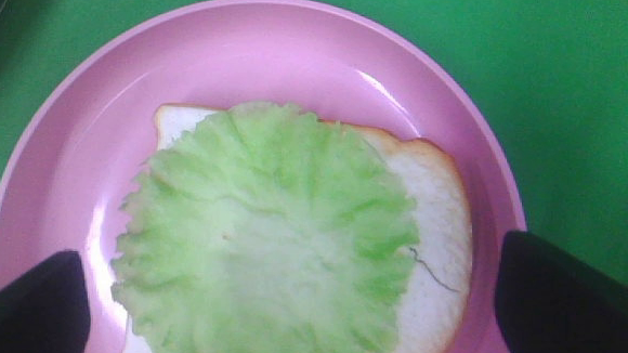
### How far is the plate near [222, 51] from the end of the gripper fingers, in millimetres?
It measures 144 millimetres.

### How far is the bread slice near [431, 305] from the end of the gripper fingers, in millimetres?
It measures 111 millimetres.

